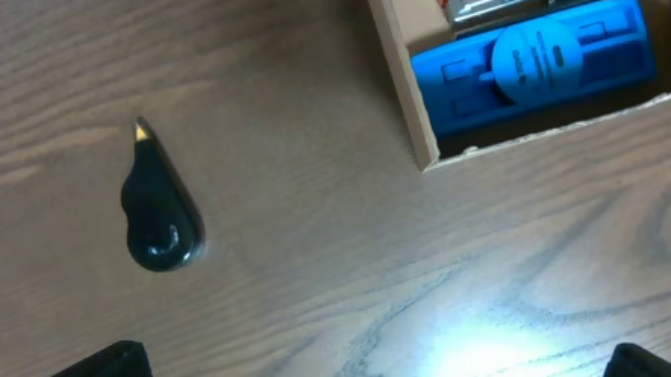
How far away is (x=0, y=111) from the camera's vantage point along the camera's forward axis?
1.165 ft

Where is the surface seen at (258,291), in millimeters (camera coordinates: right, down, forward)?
(-51, 69, 331)

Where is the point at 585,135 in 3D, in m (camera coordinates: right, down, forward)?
(0.162, -0.035, 0.308)

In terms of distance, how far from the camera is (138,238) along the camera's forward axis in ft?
1.054

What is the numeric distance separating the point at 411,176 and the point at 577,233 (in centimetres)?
11.4

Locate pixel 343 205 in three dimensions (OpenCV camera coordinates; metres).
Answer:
(0.006, 0.011, 0.326)

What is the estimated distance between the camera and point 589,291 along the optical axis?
305mm

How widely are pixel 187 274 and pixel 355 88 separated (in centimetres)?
16.8

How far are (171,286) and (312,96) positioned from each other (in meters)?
0.159

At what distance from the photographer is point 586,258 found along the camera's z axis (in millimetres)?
306

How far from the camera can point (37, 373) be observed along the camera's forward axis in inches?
13.70

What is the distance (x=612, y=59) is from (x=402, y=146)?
0.453 feet

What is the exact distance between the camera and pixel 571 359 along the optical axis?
306 millimetres

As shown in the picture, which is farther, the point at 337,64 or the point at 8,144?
the point at 8,144

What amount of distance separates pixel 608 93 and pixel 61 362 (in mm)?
399

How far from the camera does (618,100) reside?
295 mm

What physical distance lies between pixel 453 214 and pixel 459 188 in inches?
0.68

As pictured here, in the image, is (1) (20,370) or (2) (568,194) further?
(1) (20,370)

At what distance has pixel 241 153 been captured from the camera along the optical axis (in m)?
0.334

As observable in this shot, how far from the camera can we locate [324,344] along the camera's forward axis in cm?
32.5

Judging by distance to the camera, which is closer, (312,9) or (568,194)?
(568,194)
